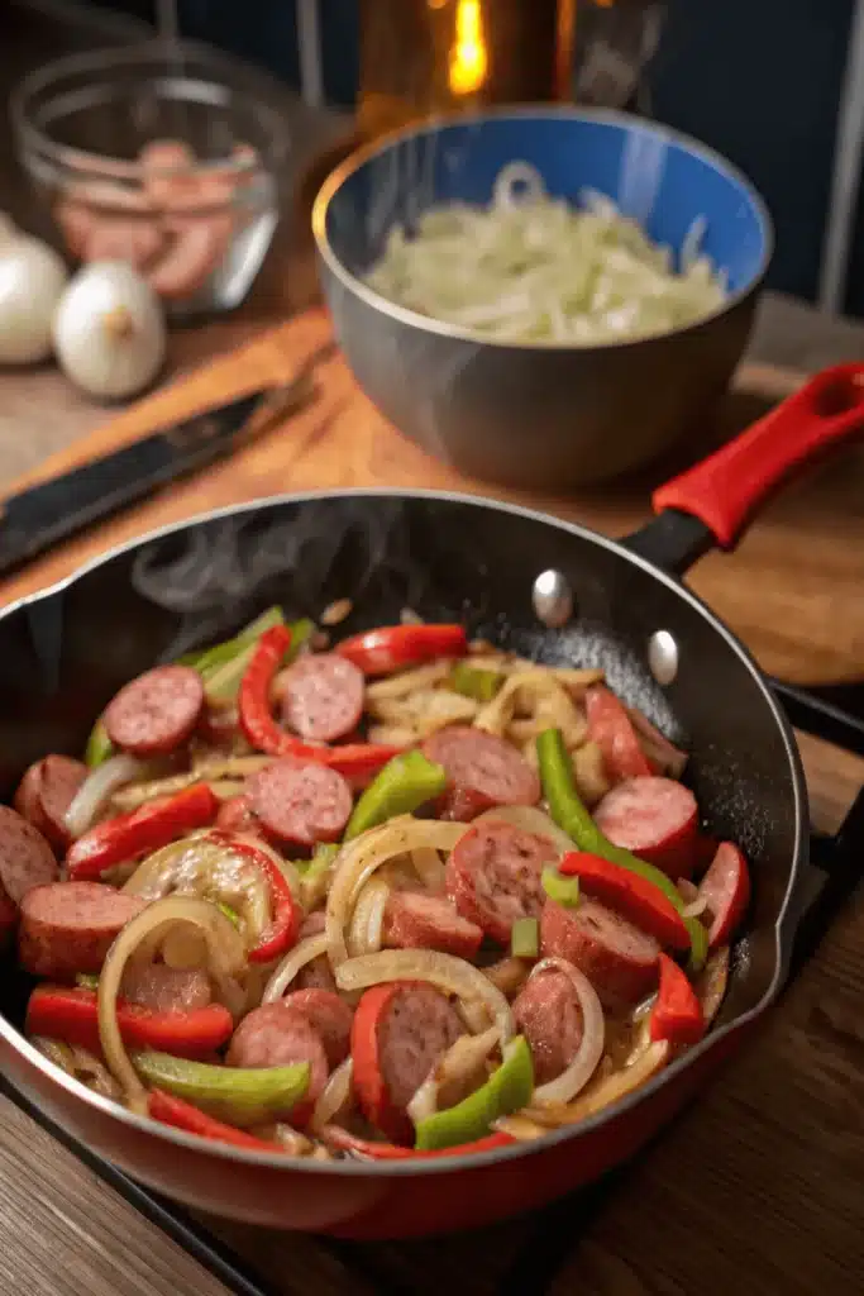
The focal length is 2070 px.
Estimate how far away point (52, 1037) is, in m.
0.65
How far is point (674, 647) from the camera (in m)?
0.75
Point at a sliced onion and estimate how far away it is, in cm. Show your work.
Pixel: (132, 939)
Edges: (106, 1062), (215, 906)
Apparent size = √((215 − 106)² + (1062 − 906)²) = 190 px
Physical size ≈ 6.0 cm
Depth = focal length × physical size ÷ apparent size = 2070 × 6.0 ÷ 190 = 65.4 cm
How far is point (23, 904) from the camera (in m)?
0.66
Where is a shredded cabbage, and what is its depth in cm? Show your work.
Pixel: (545, 268)
Edges: (385, 253), (724, 284)
Apparent size = √((724 − 385)² + (284 − 253)²) = 340 px
Physical size ≈ 15.0 cm
Depth = focal length × physical size ÷ apparent size = 2070 × 15.0 ÷ 340 = 91.3 cm
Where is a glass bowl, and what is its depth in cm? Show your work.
Pixel: (157, 166)
Edges: (33, 72), (266, 249)
Apparent size = √((266 − 33)² + (249 − 72)²) = 293 px
Physical size ≈ 14.5 cm
Depth = focal length × physical size ÷ apparent size = 2070 × 14.5 ÷ 293 = 102.4 cm
